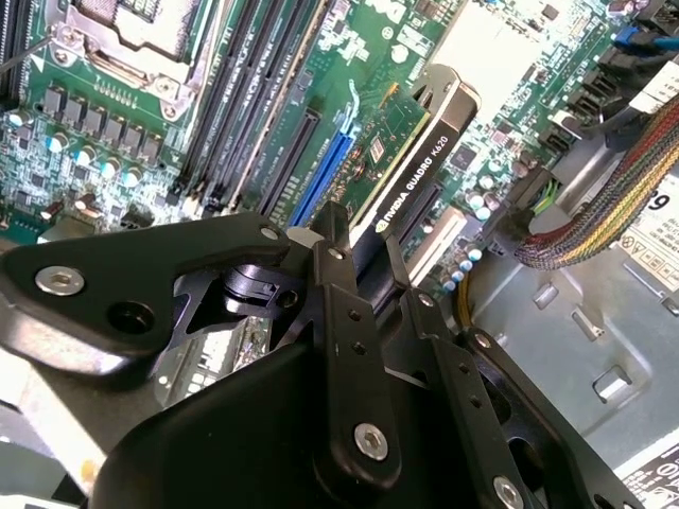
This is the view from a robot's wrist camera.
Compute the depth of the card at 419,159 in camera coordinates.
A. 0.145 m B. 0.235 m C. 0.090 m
A. 0.145 m
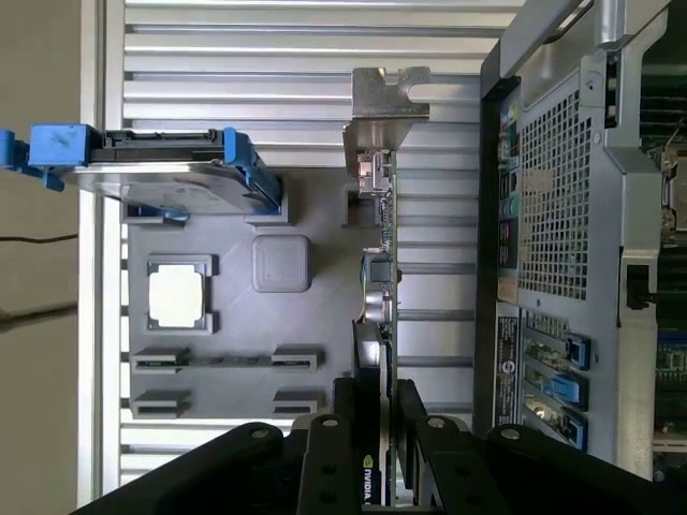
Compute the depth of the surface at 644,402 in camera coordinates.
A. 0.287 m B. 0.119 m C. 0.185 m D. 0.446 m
C. 0.185 m
